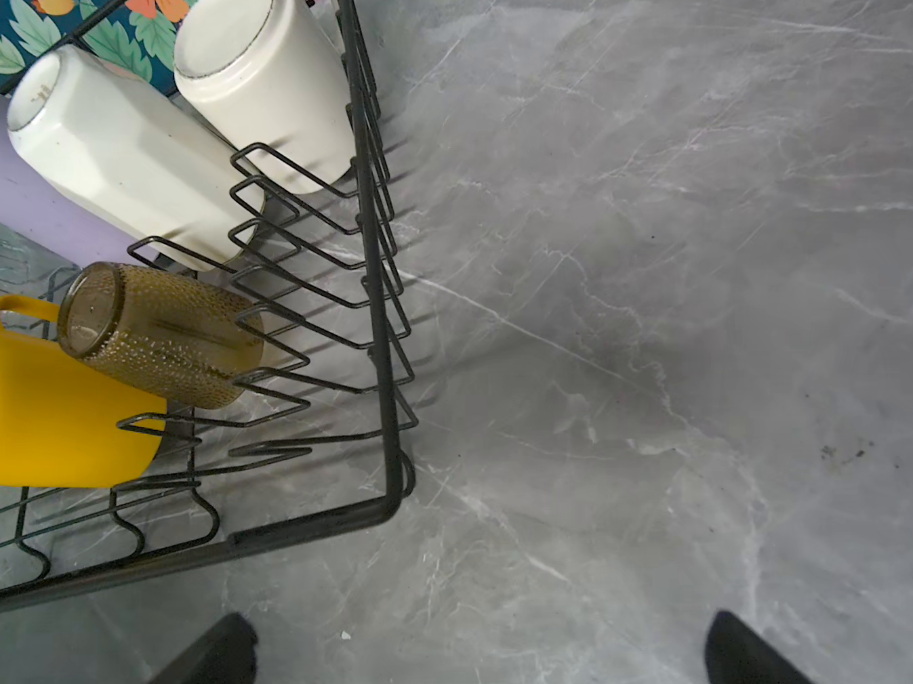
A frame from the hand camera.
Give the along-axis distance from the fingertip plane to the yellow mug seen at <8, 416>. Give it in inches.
The axial distance from the jaws to the yellow mug seen at <8, 416> is 5.4 in.
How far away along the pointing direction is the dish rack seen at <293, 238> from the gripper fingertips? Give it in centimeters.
Along the tool axis, the dish rack seen at <293, 238> sits beyond the tool tip by 24.6 cm.
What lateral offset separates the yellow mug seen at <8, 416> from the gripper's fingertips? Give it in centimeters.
Lining my fingers up with the yellow mug seen at <8, 416> takes a sideways move of 24.0 cm left.
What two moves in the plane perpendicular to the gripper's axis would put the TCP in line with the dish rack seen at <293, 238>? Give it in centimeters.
In the gripper frame, pointing the fingers straight at the dish rack seen at <293, 238> calls for a shift of 11.7 cm left and 3.1 cm up.
